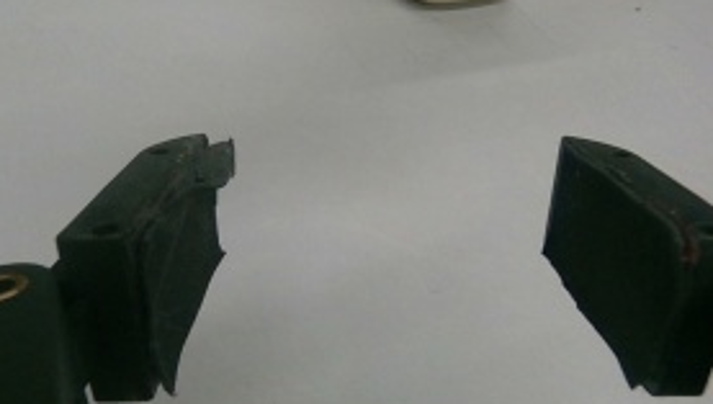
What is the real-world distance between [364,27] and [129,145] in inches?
5.26

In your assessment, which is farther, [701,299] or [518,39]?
[518,39]

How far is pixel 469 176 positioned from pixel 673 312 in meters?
0.16

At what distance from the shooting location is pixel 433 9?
0.30m

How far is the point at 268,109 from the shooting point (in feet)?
0.74

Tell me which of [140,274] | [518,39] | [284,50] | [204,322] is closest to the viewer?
[140,274]

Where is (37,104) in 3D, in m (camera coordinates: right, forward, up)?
(-0.115, 0.200, 0.035)

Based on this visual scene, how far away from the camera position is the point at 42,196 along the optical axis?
17.8 centimetres

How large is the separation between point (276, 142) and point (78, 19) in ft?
0.33

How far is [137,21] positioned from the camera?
0.789ft

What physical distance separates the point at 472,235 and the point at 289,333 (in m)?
0.08

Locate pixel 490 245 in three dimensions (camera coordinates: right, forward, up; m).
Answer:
(0.051, 0.211, -0.017)

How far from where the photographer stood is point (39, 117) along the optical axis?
0.20m

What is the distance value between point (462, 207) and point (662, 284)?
14.0 cm

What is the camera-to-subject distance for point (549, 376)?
18.2 cm

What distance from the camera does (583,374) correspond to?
0.19 meters

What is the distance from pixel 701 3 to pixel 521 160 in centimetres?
25.9

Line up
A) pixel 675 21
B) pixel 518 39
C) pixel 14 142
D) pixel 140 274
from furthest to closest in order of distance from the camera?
pixel 675 21 → pixel 518 39 → pixel 14 142 → pixel 140 274

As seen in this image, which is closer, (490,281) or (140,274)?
(140,274)

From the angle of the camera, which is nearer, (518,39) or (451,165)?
(451,165)

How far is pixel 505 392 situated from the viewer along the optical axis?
0.573 ft

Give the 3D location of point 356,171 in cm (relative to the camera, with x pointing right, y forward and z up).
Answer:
(0.0, 21.8, 1.2)

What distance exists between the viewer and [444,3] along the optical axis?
30.1 centimetres
